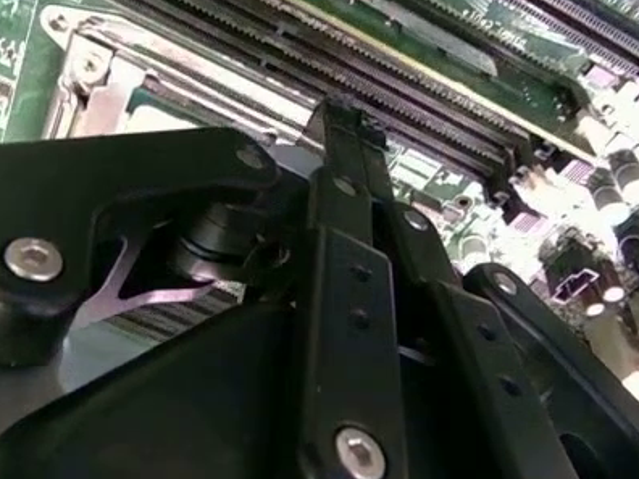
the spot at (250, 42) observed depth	16.0 cm.
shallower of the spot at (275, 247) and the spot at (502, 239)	The spot at (275, 247).
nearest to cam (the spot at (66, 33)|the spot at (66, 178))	The spot at (66, 178).
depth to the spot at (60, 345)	7.5 cm.
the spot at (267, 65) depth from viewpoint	16.3 cm.
